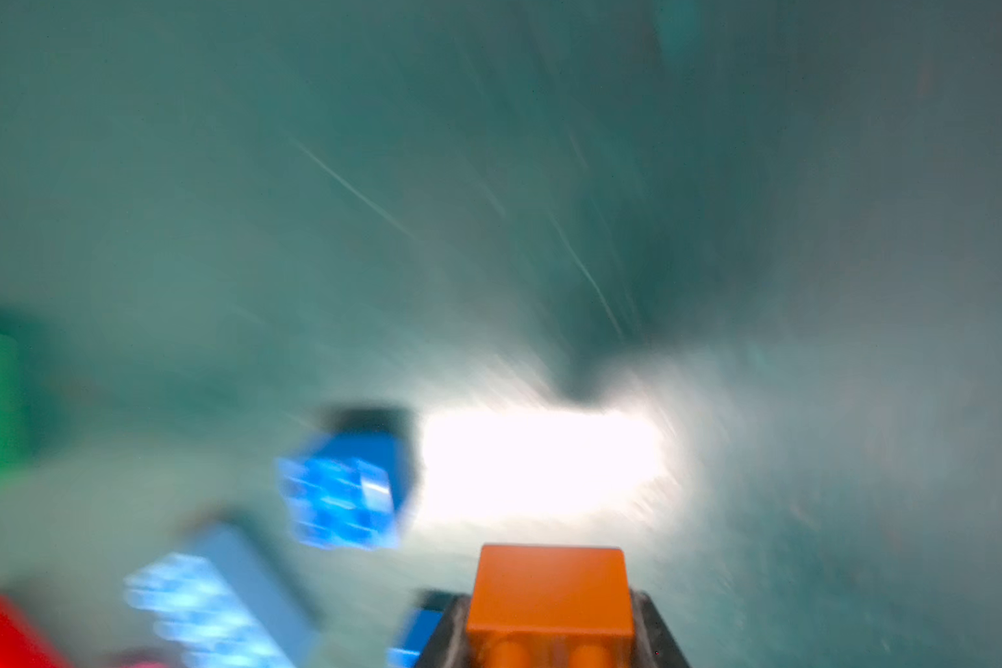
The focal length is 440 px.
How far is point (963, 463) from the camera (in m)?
0.15
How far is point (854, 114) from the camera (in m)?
0.12
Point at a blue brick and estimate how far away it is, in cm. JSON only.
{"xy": [343, 484], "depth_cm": 15.1}
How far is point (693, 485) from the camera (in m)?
0.16
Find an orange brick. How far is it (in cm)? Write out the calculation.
Position in the image: (551, 598)
Edge pixels: (471, 647), (630, 653)
Span in pixels = sqrt((630 - 471)^2 + (653 - 647)^2) = 159 px
Real span: about 3.0 cm
Distance = focal length * real span / span in pixels = 440 * 3.0 / 159 = 8.3 cm
